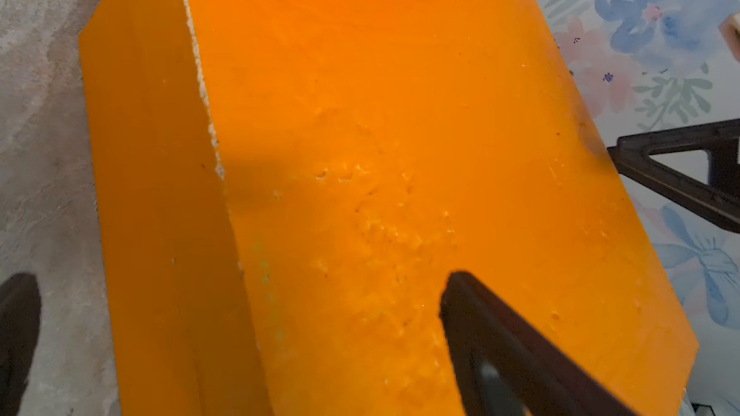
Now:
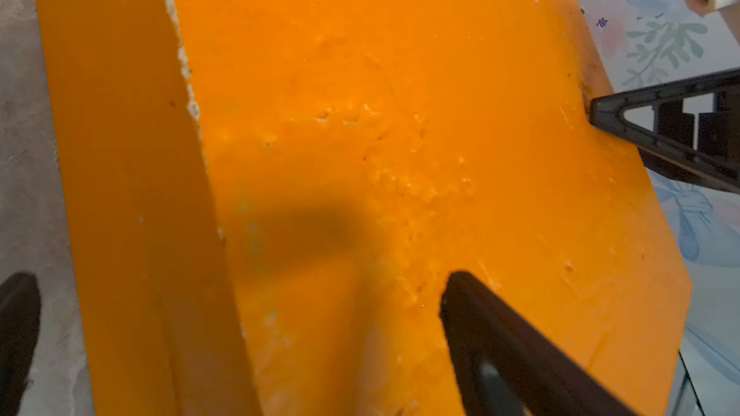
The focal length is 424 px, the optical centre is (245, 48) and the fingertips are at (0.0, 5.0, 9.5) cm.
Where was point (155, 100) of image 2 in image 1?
[188, 161]
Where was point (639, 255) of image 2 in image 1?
[634, 308]
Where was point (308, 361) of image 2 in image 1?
[311, 375]
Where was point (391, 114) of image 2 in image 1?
[380, 172]
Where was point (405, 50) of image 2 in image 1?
[395, 116]
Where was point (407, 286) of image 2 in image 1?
[394, 320]
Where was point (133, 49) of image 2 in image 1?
[171, 119]
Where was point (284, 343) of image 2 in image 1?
[289, 355]
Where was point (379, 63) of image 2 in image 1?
[369, 129]
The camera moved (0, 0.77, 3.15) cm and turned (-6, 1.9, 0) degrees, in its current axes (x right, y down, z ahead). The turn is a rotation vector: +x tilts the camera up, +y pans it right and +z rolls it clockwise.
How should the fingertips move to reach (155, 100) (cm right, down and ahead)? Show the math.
Match in image 1: (188, 161)
Lens distortion: small
Corrected for the turn = (188, 161) rotated by (6, -1.9, 0) degrees = (175, 115)
Disparity in x = 175 - 155 = 20 px
Pixels from centre = 175 - 245 = -70 px
Depth = (focal length * move right - pixels from centre * move ahead) / disparity = (424 * 0 - (-70) * 3.15) / 20 = (0 - (-220.5)) / 20 = 220.5 / 20 = 11.0 cm
Right of the camera = (x - centre x) * depth / focal length = (155 - 245) * 11.0 / 424 = -2.3 cm
Down from the camera = (y - centre y) * depth / focal length = (100 - 48) * 11.0 / 424 = 1.3 cm
Offset = (right, down, depth) - fingertips = (-2.3, 1.3, 11.0) - (0.0, 5.0, 9.5) = (-2.3, -3.7, 1.5) cm
Between the fingers? no
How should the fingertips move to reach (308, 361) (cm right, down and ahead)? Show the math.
Match in image 1: (311, 375)
Lens distortion: small, but non-square pixels can throw off triangulation
Depth: about 8.8 cm
Right of the camera: about 1.3 cm
Down from the camera: about 6.1 cm
Offset = (right, down, depth) - fingertips = (1.3, 6.1, 8.8) - (0.0, 5.0, 9.5) = (1.3, 1.1, -0.7) cm
Between the fingers? yes
